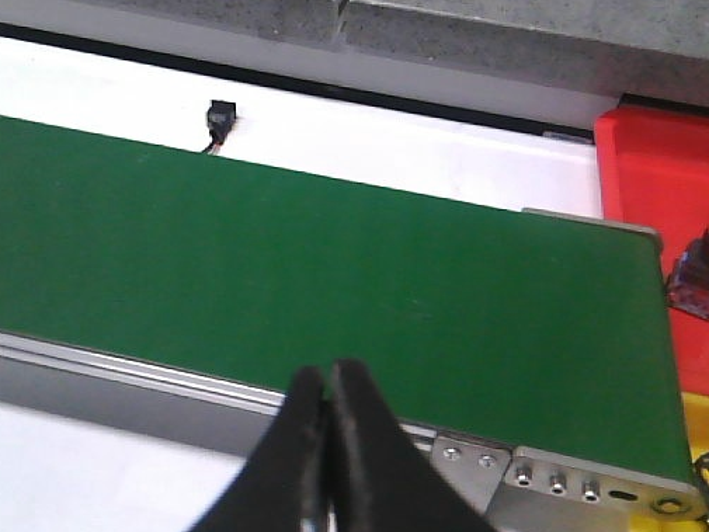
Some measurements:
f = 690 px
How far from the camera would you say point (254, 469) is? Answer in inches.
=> Looks like 3.3 inches.
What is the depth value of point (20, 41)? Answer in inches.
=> 23.0 inches or so.
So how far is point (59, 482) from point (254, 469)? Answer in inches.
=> Close to 12.2 inches.
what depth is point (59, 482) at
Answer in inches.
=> It's 13.7 inches away.
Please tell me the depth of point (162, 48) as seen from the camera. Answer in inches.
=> Around 22.9 inches.
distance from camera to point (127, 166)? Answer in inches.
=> It's 15.6 inches away.
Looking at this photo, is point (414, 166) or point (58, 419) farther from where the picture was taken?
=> Point (414, 166) is further.
